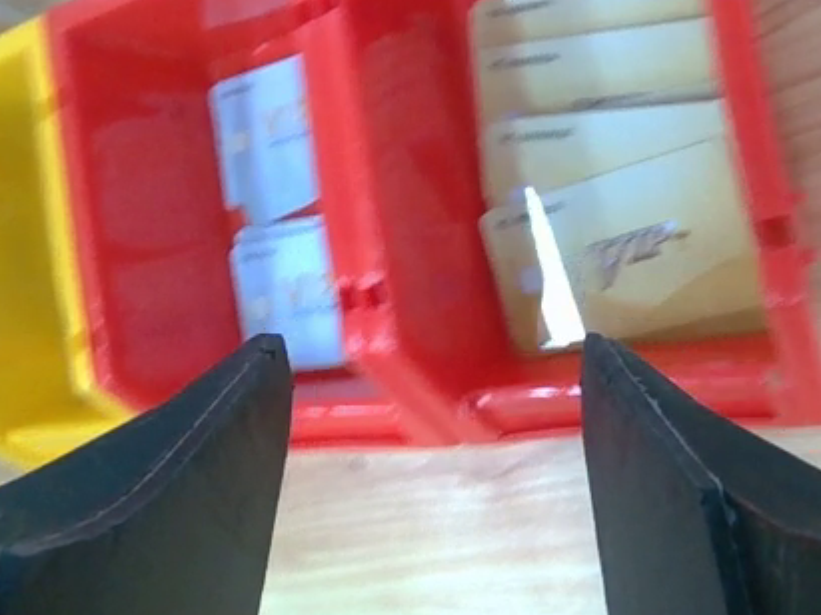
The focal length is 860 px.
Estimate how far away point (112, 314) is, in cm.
31.6
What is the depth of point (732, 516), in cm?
7.3
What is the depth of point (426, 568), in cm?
34.0
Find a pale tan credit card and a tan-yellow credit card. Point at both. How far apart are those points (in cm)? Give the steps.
Pale tan credit card: at (592, 68), depth ≈ 29.0 cm
Tan-yellow credit card: at (644, 236), depth ≈ 28.0 cm
Difference in the image plane ≈ 5.9 cm
Depth difference = 29.0 - 28.0 = 1.0 cm
Distance = sqrt(difference in the image plane^2 + depth difference^2) = sqrt(5.9^2 + 1.0^2) = 6.0 cm
